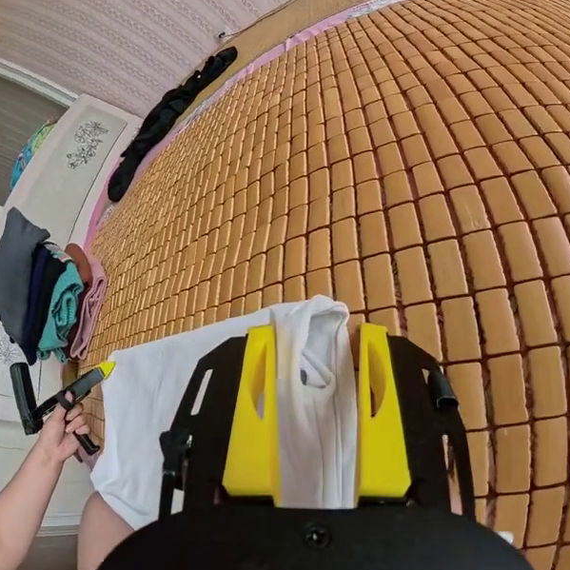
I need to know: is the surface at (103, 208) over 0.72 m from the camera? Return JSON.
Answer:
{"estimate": true}
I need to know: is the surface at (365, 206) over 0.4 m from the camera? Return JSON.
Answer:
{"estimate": false}
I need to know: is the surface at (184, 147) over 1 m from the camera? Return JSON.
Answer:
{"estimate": false}
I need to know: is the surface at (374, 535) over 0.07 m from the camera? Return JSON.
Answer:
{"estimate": false}
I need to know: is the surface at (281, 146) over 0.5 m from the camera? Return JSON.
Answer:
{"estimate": false}
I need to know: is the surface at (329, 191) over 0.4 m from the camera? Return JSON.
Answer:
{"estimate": false}
